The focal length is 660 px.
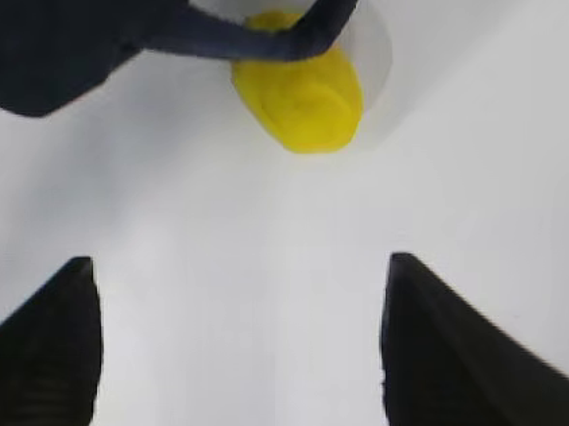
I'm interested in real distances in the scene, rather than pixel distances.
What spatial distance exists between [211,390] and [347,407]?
0.073 metres

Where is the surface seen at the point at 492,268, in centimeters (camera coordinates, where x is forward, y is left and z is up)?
(34.6, -10.5, -2.8)

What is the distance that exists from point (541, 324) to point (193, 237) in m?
0.182

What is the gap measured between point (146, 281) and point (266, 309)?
6.7 cm

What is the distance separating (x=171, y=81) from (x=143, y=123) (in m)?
0.027

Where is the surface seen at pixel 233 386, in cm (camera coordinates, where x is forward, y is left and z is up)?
(36.2, 2.7, -9.2)

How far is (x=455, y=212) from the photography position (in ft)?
1.127

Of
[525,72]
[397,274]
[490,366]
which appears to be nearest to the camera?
[490,366]

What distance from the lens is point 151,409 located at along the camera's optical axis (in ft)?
1.204

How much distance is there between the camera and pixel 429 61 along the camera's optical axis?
0.336 meters

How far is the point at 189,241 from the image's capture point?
355 mm

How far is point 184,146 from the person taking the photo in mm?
349

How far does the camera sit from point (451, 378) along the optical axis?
3.55 inches

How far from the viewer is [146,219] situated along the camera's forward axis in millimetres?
355

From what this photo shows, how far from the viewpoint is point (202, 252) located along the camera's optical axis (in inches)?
13.98

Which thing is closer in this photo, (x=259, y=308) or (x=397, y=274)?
(x=397, y=274)

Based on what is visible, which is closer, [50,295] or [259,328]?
[50,295]

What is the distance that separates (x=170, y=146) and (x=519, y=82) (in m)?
0.181

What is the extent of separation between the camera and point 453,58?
33.6 cm

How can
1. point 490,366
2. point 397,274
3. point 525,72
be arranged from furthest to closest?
point 525,72, point 397,274, point 490,366

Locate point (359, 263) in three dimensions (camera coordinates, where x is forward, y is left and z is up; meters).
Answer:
(0.350, -0.039, -0.026)

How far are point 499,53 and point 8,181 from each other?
0.880 ft
